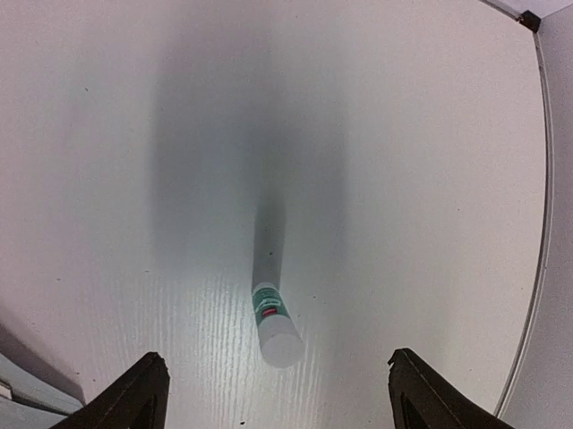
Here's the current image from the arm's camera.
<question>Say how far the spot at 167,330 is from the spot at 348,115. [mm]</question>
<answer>203 millimetres</answer>
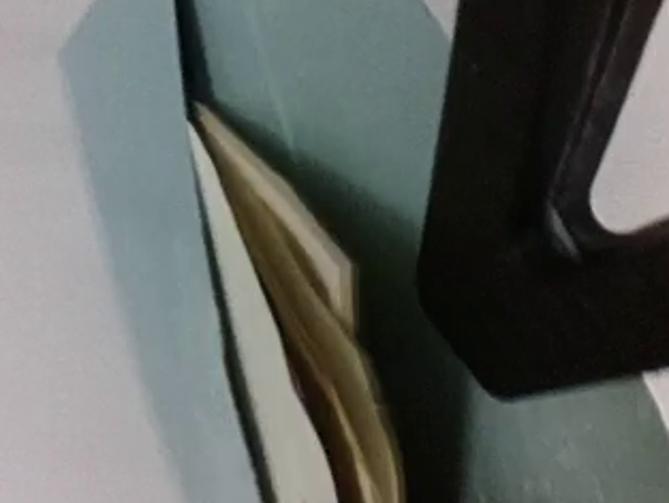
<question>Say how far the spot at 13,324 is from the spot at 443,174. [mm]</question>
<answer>281 millimetres</answer>
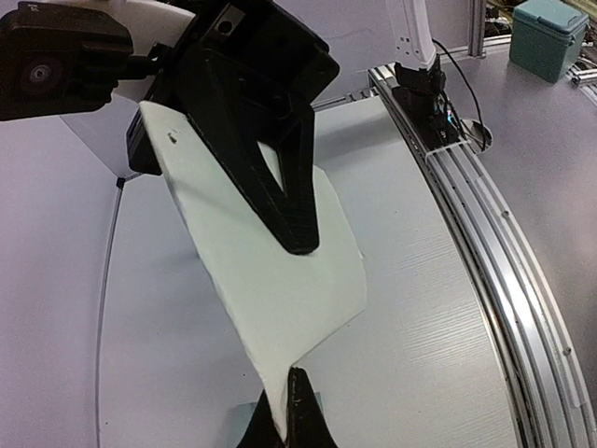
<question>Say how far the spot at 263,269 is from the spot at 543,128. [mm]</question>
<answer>705 millimetres</answer>
